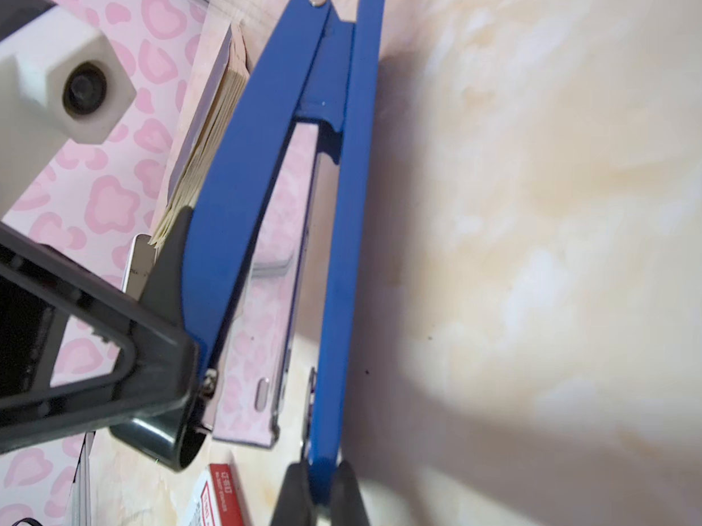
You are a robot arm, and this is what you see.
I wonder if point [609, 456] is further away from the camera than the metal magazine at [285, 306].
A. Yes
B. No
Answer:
B. No
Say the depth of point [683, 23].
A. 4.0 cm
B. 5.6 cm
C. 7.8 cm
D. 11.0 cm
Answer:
C. 7.8 cm
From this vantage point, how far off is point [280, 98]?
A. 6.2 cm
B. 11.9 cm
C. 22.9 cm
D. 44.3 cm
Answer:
B. 11.9 cm
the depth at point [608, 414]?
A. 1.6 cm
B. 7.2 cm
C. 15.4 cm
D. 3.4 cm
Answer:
B. 7.2 cm
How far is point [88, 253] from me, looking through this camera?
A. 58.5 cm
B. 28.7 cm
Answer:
A. 58.5 cm
